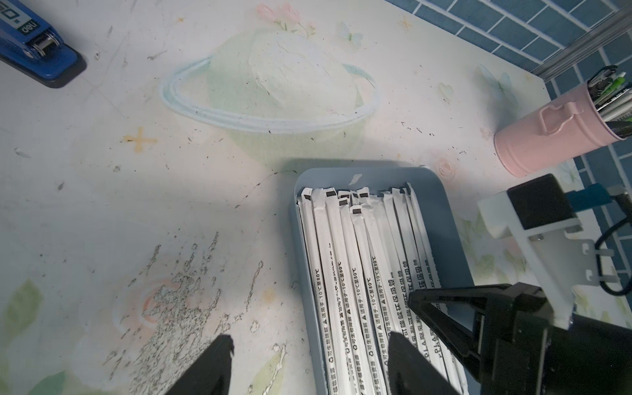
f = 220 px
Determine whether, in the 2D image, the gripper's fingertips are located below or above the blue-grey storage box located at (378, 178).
The gripper's fingertips appear below the blue-grey storage box located at (378, 178) in the 2D image.
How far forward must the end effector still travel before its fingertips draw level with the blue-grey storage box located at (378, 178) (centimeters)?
17.2 cm or so.
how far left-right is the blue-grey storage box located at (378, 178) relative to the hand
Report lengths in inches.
3.1 in to the right to line up with the blue-grey storage box located at (378, 178).
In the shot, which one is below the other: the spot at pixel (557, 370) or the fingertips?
The spot at pixel (557, 370) appears below the fingertips in the shot.
